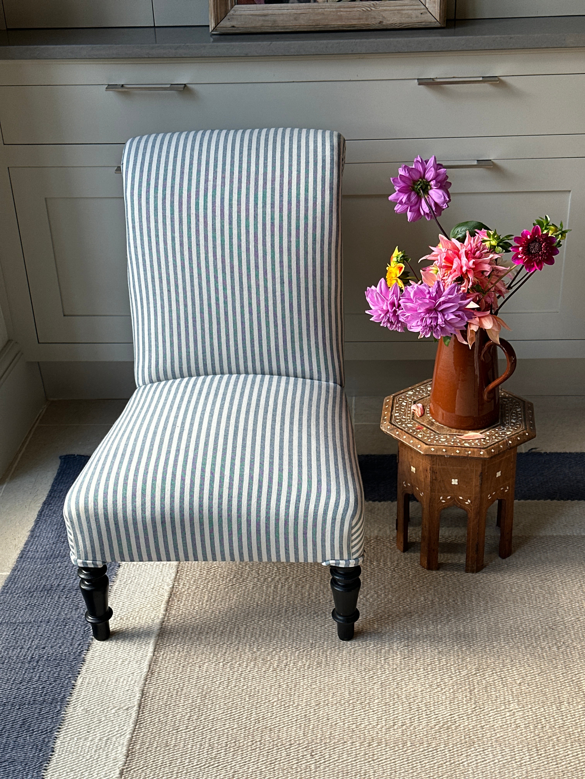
(1) What would you say the width of the scroll back chair backrest is?
Solution: Around 0.44 meters, I'd say.
(2) would the flower bouquet be more than 0.18 meters across
True or false?
Solution: true
(3) How long is the chair seat cushion in reality?
Solution: I'd say 0.55 meters.
(4) Next: overall length of the flower bouquet.
Solution: My estimate is 0.53 meters.
